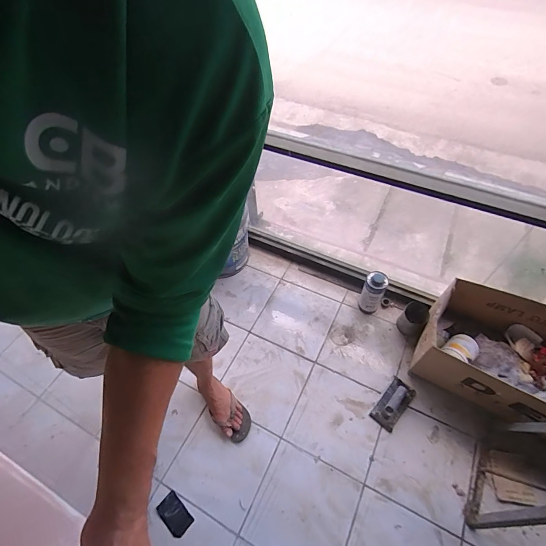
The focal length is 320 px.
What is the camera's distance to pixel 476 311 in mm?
1256

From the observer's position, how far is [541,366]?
1.14 meters

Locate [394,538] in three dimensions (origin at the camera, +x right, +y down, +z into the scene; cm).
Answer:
(36.7, 80.5, 98.0)

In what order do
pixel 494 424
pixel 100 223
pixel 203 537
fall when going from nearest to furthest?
pixel 100 223 < pixel 203 537 < pixel 494 424

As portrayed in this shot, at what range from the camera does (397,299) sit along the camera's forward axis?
144.6 cm

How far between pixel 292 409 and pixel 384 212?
190.1 centimetres

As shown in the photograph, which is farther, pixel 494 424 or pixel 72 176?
pixel 494 424

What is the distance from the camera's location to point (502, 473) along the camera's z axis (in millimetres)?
1035

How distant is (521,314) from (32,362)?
1.94 m

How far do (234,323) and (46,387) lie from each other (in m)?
0.79

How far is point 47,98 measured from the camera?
0.16m

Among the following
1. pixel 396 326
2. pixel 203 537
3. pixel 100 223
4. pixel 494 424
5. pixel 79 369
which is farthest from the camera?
pixel 396 326

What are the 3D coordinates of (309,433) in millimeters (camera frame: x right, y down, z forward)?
(129, 570, 1147)

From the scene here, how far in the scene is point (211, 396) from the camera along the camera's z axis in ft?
3.82

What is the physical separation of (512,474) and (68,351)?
1.31 m

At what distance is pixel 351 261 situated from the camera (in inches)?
61.30

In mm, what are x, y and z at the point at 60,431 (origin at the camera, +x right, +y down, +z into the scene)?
(-767, 573, 1165)

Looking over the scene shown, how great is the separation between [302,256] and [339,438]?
0.82 metres

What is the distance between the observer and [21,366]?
137.3 centimetres

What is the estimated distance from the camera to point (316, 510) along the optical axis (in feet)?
3.34

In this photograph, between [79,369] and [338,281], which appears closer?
[79,369]

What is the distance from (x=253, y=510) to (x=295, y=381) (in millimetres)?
431

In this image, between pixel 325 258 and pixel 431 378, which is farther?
pixel 325 258
